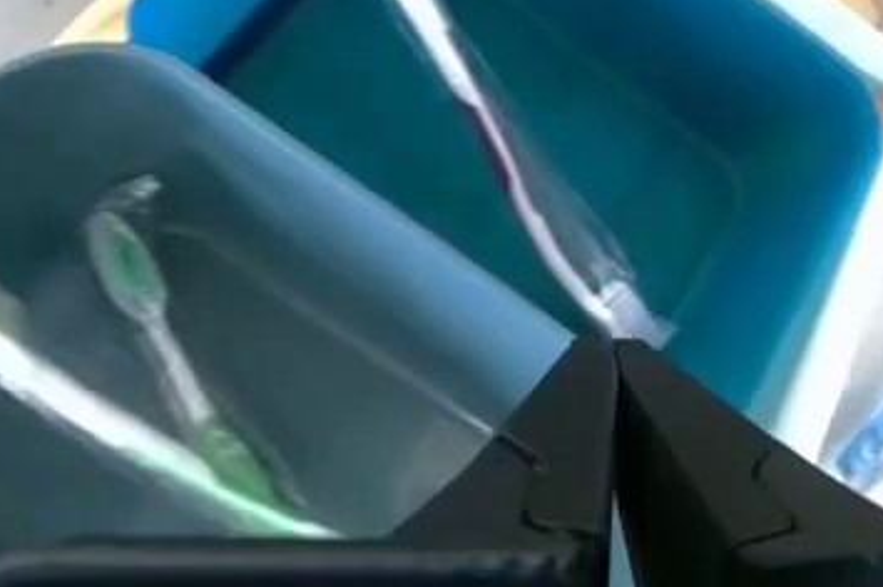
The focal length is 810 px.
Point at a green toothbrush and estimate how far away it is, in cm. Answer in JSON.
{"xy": [120, 254], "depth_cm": 21.9}
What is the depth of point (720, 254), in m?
0.286
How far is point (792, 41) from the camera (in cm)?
24.8
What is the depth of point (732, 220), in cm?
29.3
